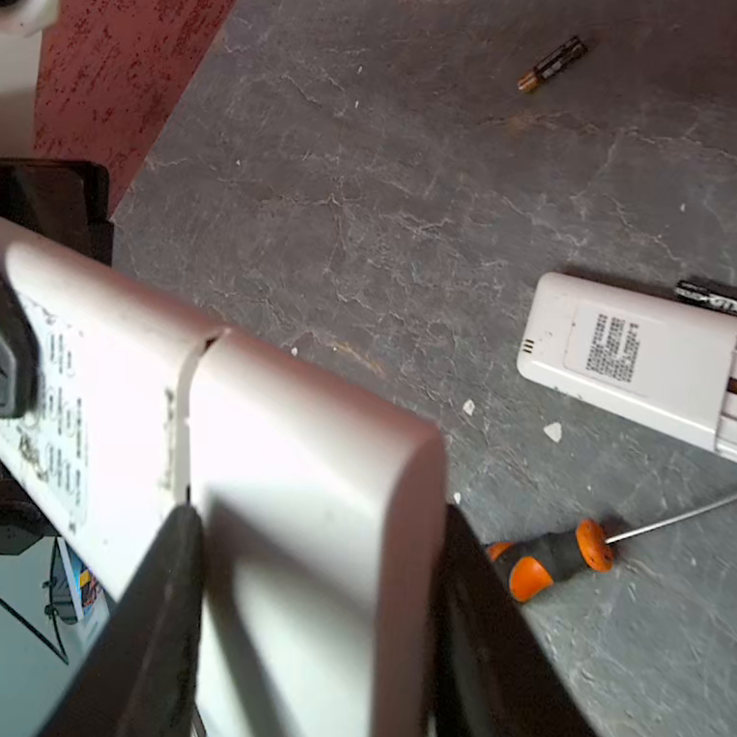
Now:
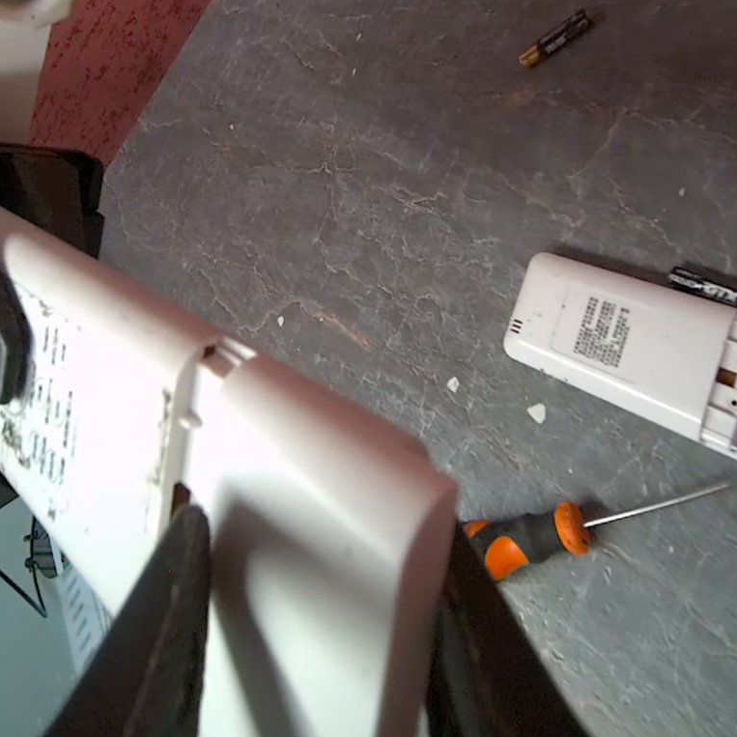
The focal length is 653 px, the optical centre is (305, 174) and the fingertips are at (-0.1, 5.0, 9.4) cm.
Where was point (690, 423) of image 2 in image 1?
[704, 434]
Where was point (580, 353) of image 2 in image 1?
[592, 369]
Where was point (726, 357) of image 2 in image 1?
[736, 367]
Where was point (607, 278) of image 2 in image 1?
[614, 295]
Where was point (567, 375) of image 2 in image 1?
[581, 392]
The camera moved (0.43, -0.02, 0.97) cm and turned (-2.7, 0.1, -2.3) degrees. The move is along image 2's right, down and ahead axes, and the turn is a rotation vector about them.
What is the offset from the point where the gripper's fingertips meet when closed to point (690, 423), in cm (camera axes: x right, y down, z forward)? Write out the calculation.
Same point in image 1: (704, 434)
Lens distortion: small
Corrected for the turn = (704, 434) rotated by (2.7, -0.1, 2.3) degrees = (685, 414)
Shift in y = 414 − 423 = -9 px, too small to triangulate
Estimated depth ≈ 26.5 cm
Right of the camera ≈ 15.7 cm
Down from the camera ≈ 9.5 cm
From the fingertips = (right, down, depth) − fingertips = (15.7, 9.5, 26.5) − (-0.1, 5.0, 9.4) = (15.8, 4.5, 17.1) cm
Between the fingers? no
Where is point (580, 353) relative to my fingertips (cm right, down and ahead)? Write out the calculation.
Same point in image 1: (592, 369)
Lens distortion: small
Corrected for the turn = (592, 369) rotated by (2.7, -0.1, 2.3) degrees = (580, 347)
Shift in y = 347 − 353 = -6 px, too small to triangulate
Estimated depth ≈ 30.1 cm
Right of the camera ≈ 12.7 cm
Down from the camera ≈ 7.7 cm
From the fingertips = (right, down, depth) − fingertips = (12.7, 7.7, 30.1) − (-0.1, 5.0, 9.4) = (12.8, 2.7, 20.7) cm
Between the fingers? no
